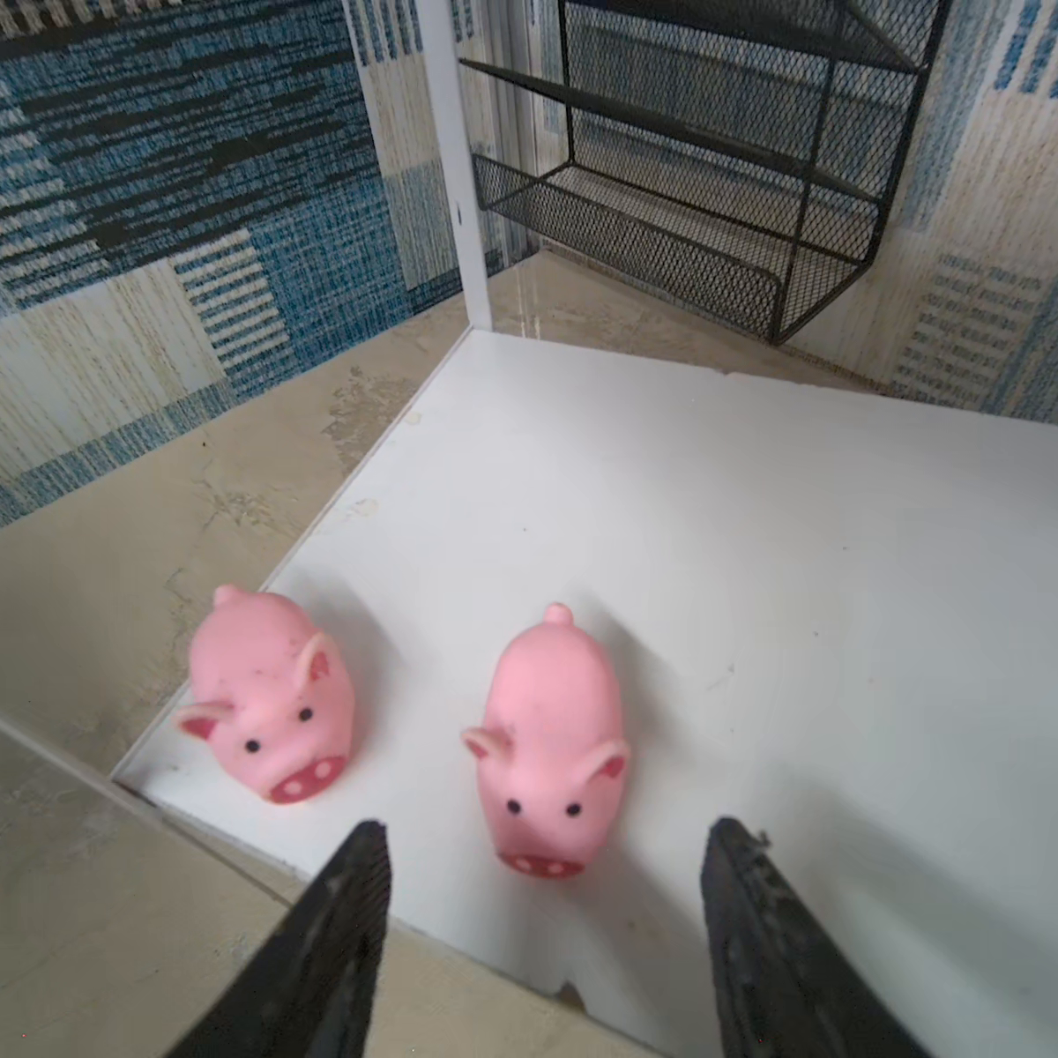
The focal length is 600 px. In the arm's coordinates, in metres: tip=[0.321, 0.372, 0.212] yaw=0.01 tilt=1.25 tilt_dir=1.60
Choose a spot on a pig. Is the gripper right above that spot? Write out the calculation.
Pig: pixel (549, 741)
Going straight down, the gripper lands at: (552, 922)
Gap right in the image ≈ 0.000 m
Gap up in the image ≈ 0.023 m
Image right, in the arm's axes = (cos(yaw), sin(yaw)) = (cos(0.01), sin(0.01)) = (1.000, 0.010)
Image up, in the arm's axes = (-sin(yaw), cos(yaw)) = (-0.010, 1.000)
Move = gap right × image right + gap up × image up = 0.000 × (1.000, 0.010) + 0.023 × (-0.010, 1.000) = (0.000, 0.023) m
Goal = tip + move = (0.321, 0.372) + (0.000, 0.023) = (0.321, 0.395) m
Length of the move = √(0.000² + 0.023²) = 0.023 m
Lined up (within 0.02 m)? 0.023 ≥ 0.02, so no
